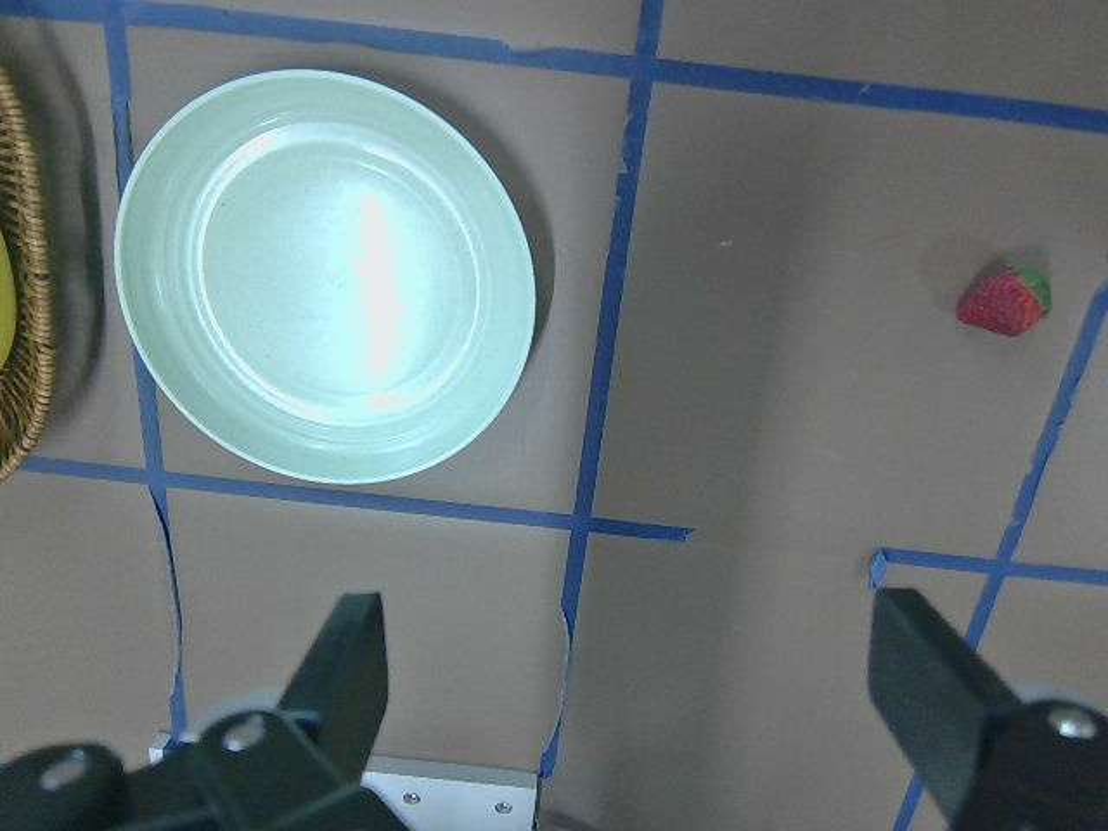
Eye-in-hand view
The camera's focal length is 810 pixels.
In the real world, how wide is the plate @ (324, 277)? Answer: 19.5 cm
